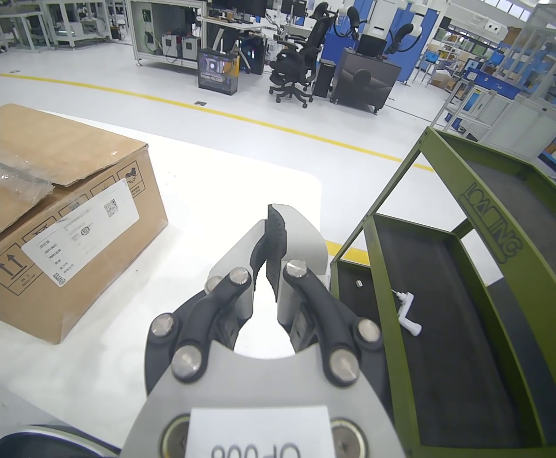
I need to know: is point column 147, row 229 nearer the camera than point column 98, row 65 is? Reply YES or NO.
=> YES
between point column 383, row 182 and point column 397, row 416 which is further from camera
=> That would be point column 383, row 182.
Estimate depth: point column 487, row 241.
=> I'd say 0.32 meters.
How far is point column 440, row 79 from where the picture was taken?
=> Point column 440, row 79 sits about 5.25 meters away.
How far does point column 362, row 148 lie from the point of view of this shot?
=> 2.26 meters.
